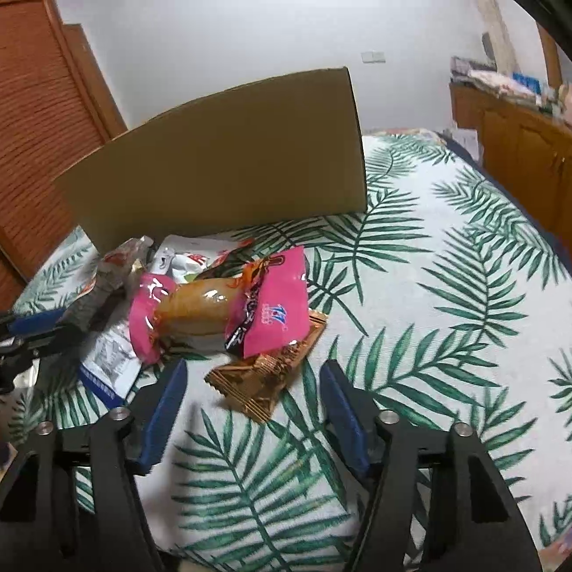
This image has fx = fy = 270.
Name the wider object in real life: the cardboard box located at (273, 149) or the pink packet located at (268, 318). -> The cardboard box
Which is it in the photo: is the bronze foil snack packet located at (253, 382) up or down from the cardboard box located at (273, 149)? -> Down
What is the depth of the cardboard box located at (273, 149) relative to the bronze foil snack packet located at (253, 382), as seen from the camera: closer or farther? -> Farther
